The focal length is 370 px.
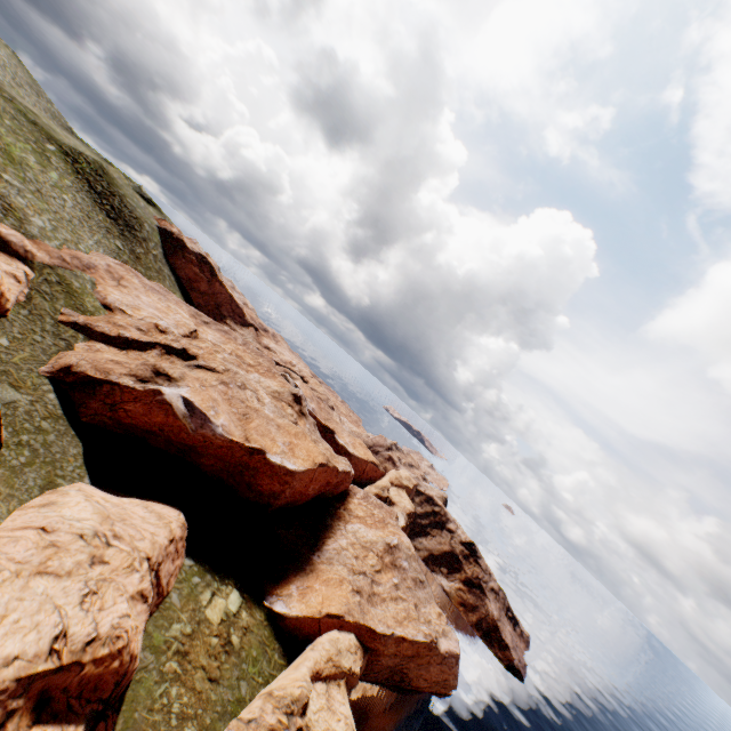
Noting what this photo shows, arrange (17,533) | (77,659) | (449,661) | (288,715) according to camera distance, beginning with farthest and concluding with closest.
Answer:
(449,661), (288,715), (17,533), (77,659)

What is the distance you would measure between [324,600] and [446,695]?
2014cm

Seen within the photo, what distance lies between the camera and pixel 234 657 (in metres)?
26.8

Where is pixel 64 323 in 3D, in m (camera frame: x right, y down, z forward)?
(-26.45, -3.66, 32.12)

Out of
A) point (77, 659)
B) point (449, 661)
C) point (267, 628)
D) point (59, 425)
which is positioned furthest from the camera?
point (449, 661)

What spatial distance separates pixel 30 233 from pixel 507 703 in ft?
274

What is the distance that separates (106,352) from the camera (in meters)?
33.7

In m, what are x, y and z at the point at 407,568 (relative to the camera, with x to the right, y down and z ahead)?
(5.37, 26.10, 47.06)

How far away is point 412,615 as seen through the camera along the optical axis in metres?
40.2

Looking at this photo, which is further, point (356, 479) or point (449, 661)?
point (356, 479)

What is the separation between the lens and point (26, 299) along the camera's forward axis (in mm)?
30234

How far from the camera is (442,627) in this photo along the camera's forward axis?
40844 mm

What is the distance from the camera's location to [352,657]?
31750 millimetres

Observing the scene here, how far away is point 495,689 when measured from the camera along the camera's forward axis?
2124 inches

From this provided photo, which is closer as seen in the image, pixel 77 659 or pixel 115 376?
pixel 77 659

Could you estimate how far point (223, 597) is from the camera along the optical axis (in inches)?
1159

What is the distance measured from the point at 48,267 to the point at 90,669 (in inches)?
1333

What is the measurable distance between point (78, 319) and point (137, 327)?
18.6ft

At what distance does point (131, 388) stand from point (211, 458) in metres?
10.3

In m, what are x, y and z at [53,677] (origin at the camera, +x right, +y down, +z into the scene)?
(-12.52, 12.52, 14.65)

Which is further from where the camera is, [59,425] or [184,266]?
[184,266]

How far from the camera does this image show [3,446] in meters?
21.8

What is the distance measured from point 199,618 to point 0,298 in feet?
90.0
